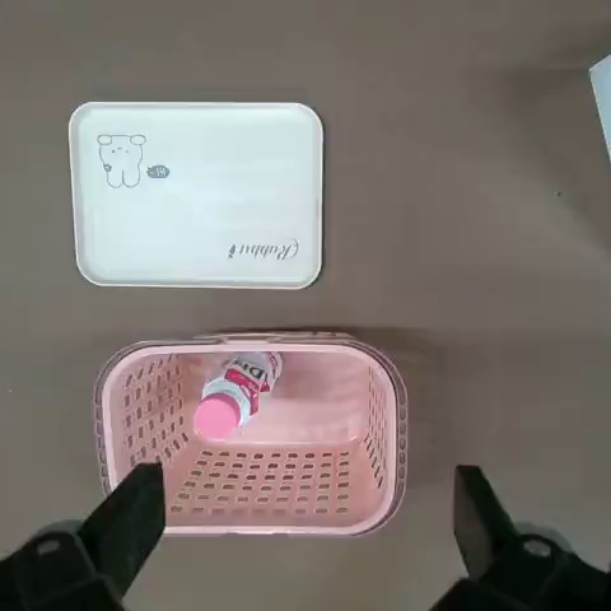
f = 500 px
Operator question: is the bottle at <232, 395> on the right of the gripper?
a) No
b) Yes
a)
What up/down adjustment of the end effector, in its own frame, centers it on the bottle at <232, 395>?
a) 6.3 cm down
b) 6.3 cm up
a)
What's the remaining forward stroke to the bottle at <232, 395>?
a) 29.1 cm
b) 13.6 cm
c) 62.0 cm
a)
